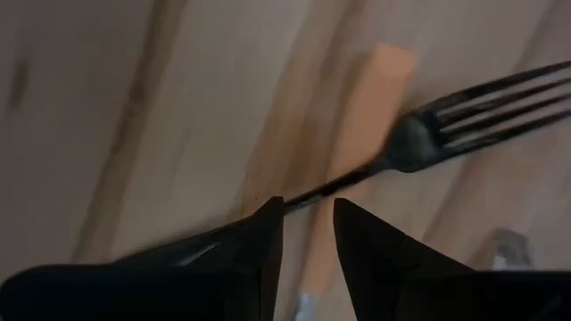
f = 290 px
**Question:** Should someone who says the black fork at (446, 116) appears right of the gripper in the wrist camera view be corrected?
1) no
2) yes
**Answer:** 1

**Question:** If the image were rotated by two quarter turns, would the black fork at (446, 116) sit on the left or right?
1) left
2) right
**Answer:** 1

